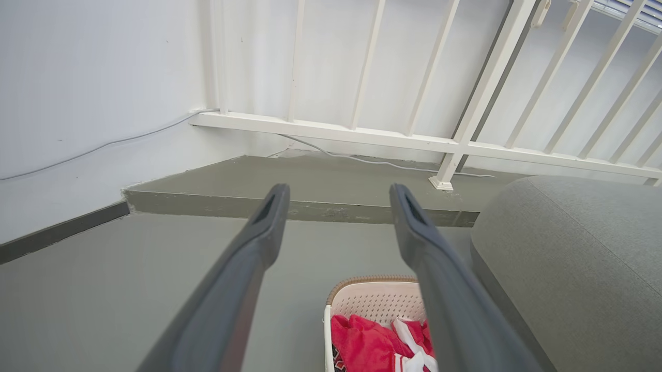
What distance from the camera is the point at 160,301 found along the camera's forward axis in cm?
51.8

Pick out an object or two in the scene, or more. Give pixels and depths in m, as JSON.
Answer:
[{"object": "white railing", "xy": [465, 150], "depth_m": 0.876}, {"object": "basket", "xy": [375, 296], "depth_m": 0.497}]

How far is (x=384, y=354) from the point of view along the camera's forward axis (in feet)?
1.421

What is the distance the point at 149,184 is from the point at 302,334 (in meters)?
0.570

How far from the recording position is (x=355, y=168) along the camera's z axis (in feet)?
3.172

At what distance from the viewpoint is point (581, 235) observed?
0.436 metres

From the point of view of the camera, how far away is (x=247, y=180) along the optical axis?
31.20 inches

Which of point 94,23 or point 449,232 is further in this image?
point 449,232

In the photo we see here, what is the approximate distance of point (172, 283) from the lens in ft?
1.820

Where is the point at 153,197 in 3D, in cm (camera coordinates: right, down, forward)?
(-48.4, 5.0, 68.2)

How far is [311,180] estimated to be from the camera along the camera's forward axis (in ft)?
2.793

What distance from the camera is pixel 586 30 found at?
78.8cm

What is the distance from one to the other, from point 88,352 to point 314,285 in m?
0.441

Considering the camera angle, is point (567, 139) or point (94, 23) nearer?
point (94, 23)

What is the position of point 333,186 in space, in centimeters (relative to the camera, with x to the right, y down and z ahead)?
(1.2, 2.5, 84.7)

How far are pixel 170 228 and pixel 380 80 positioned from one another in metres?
0.855

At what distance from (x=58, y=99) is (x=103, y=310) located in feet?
1.406

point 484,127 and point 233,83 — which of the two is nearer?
point 233,83
